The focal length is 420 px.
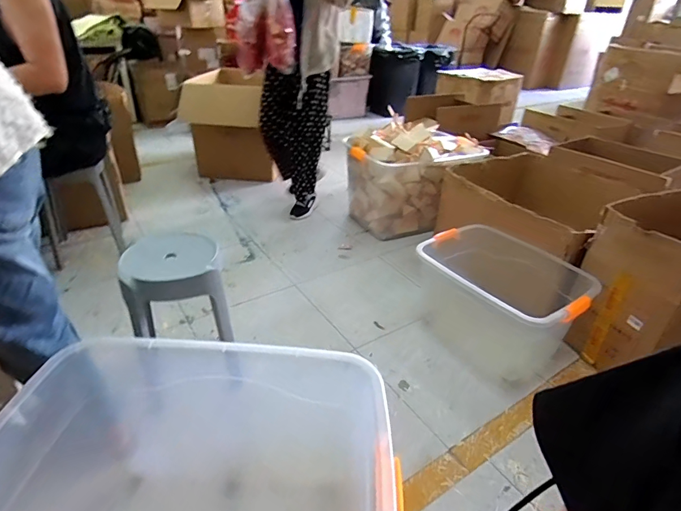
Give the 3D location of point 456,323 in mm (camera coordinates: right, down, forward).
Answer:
(429, 252, 1533)

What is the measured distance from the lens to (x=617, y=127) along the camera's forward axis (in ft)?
7.34

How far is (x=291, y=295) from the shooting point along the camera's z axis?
1.65 metres

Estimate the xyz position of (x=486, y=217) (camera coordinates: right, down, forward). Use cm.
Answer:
(56.3, -14.7, 160.0)

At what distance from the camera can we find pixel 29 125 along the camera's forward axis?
28.55 inches

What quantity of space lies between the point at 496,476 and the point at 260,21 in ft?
6.11

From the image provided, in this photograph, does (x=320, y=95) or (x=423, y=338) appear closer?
(x=423, y=338)

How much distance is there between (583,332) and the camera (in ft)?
4.54

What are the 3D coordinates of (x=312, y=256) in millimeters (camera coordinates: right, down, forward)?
(-128, 6, 1896)

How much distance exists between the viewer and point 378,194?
6.492 feet

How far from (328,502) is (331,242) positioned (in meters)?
1.20

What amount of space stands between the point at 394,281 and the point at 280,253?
54.6 cm

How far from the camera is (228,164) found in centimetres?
258.6

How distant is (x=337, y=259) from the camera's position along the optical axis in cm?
189.9

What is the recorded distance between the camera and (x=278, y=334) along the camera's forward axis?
1491mm

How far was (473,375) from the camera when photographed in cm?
133.8

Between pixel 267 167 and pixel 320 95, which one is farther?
pixel 267 167

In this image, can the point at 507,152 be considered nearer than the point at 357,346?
No

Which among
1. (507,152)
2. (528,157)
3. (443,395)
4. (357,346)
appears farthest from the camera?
(507,152)

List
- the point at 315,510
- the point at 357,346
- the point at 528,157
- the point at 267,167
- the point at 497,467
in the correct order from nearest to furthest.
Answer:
the point at 315,510, the point at 497,467, the point at 357,346, the point at 528,157, the point at 267,167

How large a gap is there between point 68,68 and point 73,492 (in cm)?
134.2

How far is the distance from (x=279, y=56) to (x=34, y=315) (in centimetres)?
144.7

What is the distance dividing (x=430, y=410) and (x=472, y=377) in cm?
19.3
